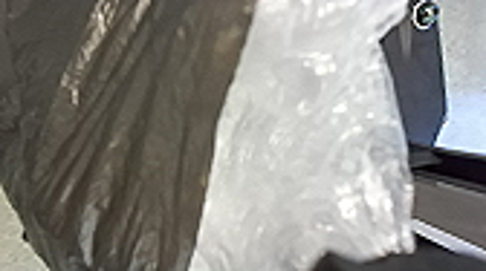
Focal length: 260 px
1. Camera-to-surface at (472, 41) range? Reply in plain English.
1148 mm.
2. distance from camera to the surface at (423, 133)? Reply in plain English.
Somewhere near 527 mm.
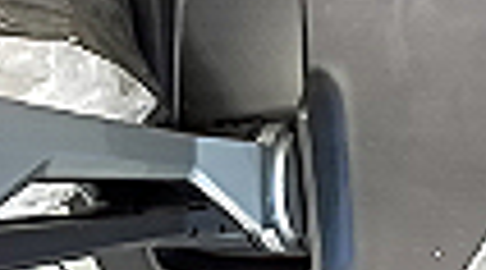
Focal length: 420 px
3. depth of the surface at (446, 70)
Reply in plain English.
362 mm from the camera.
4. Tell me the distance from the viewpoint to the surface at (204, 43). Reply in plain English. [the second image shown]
Around 526 mm.
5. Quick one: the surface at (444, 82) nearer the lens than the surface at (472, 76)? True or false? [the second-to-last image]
True
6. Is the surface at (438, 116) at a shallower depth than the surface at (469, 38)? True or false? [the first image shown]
True
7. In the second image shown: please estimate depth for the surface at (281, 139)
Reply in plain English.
Roughly 365 mm.
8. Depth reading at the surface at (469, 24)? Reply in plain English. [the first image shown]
It's 1132 mm away.
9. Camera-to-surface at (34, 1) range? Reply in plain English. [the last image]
The surface at (34, 1) sits about 333 mm away.
